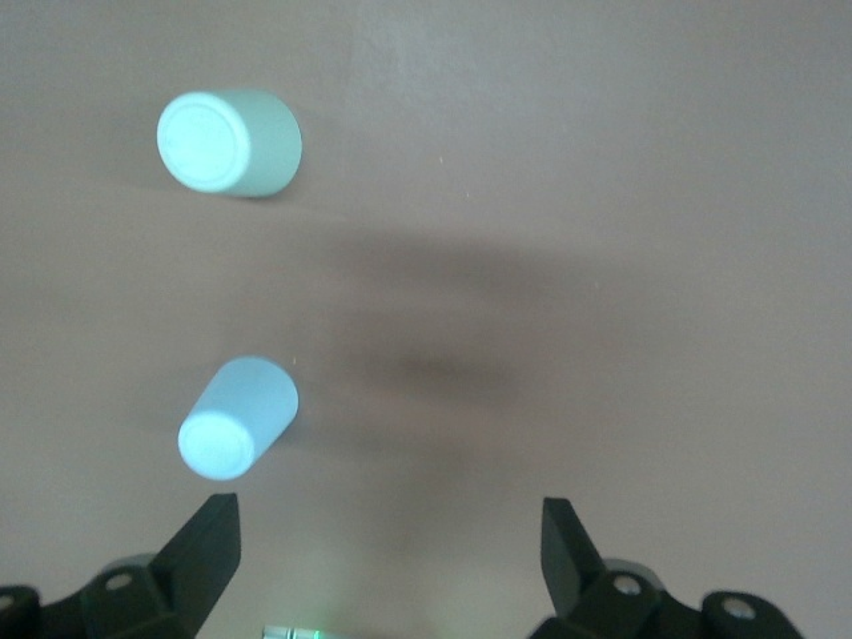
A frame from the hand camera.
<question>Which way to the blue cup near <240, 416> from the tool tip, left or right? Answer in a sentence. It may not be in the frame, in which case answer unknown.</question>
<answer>Aligning the TCP with the blue cup near <240, 416> requires a shift to the left.</answer>
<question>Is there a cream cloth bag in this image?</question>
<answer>No.</answer>
